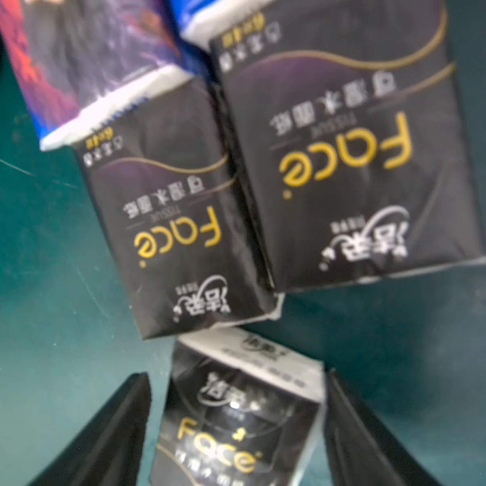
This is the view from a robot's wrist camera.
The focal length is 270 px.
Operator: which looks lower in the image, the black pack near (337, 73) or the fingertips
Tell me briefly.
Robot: In the image, the fingertips appear lower than the black pack near (337, 73).
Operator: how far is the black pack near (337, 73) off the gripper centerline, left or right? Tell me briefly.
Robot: 1in to the right.
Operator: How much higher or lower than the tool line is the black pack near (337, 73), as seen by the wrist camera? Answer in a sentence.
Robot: You need 4in up.
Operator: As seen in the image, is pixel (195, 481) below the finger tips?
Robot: Yes.
